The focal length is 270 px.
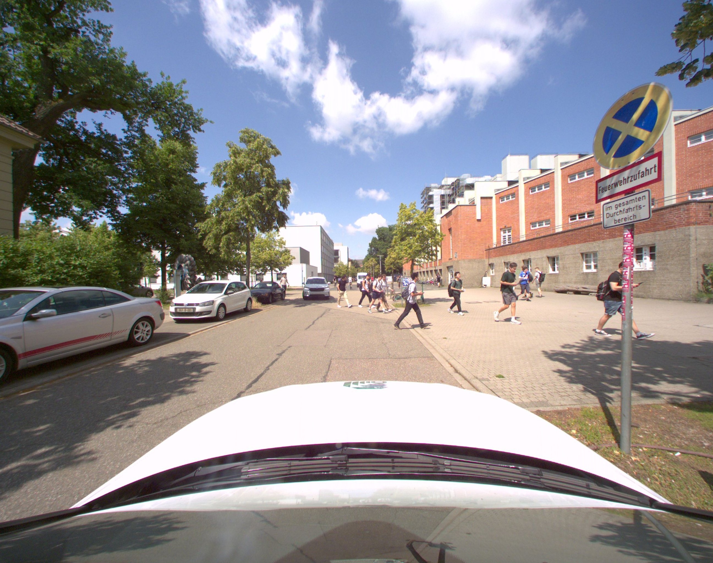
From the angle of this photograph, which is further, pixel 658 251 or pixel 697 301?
pixel 658 251

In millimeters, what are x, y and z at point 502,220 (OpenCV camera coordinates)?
(14996, -6192, 28267)

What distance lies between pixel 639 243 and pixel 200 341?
62.5 ft

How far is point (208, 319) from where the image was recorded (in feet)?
32.8

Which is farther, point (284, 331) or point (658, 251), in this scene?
point (658, 251)

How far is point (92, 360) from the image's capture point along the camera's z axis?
502 cm

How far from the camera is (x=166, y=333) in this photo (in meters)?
7.45

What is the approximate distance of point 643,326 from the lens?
7.23 metres

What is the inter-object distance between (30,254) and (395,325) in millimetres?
11252

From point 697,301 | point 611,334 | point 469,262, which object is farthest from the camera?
point 469,262

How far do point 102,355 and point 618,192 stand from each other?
8.33 meters

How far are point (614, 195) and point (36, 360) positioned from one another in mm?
7771

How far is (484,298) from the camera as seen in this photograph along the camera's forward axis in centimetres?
1746

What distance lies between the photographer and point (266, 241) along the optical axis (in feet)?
106

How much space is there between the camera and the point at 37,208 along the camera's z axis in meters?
18.6

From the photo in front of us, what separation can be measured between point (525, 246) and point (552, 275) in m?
3.74

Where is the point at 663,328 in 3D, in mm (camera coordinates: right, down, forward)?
(7743, 1244, 6848)

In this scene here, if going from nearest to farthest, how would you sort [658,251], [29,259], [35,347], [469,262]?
[35,347]
[29,259]
[658,251]
[469,262]

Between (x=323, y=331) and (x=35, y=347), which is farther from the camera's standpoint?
(x=323, y=331)

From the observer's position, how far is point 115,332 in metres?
5.44

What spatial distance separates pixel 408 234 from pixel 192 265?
562 inches

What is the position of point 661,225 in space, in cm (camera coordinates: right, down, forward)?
(1361, -242, 1209)

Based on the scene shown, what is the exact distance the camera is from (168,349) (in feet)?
19.1
